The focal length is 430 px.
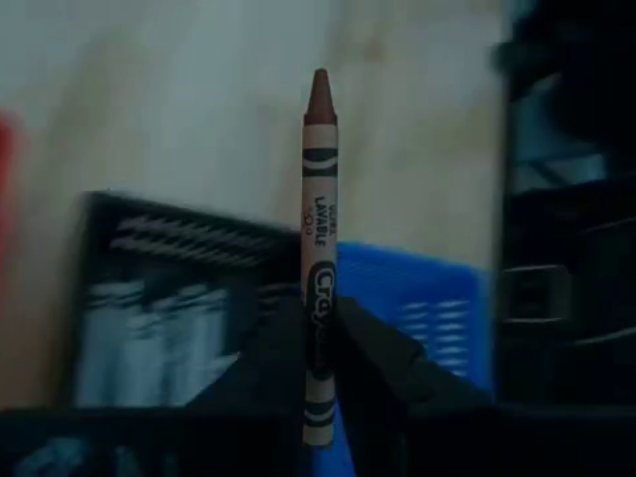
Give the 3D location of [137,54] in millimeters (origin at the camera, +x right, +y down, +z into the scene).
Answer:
(-98, -99, 225)

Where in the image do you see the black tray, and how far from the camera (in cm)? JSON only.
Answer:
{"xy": [167, 318], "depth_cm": 20.6}

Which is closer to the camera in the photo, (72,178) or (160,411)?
(160,411)

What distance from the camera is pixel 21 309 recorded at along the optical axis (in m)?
0.176

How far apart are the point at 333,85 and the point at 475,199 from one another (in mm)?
157

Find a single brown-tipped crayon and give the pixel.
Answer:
(318, 252)

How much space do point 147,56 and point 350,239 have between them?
0.163 metres

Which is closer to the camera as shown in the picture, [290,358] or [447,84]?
[290,358]

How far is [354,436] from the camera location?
0.272 feet

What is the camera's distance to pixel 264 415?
34 millimetres

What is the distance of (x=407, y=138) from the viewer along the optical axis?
336mm

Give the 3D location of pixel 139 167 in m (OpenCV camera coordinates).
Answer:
(-0.093, -0.037, 0.216)

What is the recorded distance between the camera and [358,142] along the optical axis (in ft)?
1.003

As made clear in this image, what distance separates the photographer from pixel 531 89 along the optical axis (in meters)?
0.434

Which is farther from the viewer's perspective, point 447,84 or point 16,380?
point 447,84

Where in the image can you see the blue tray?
(419, 312)

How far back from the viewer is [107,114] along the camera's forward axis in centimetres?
21.1

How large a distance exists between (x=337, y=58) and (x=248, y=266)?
169 mm

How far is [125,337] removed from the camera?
0.635 ft

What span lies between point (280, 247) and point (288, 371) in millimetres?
158
